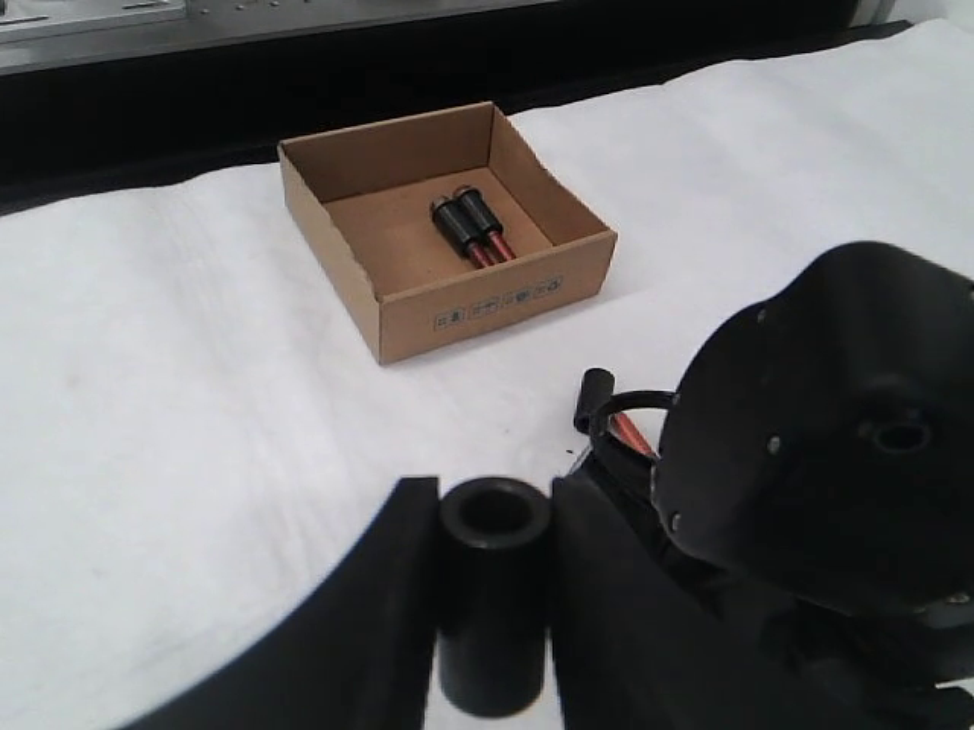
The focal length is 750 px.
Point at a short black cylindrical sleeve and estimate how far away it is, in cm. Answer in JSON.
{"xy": [495, 610], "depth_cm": 10.4}
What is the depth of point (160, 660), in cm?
30.4
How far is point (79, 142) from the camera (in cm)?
48.5
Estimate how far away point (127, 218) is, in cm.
46.7
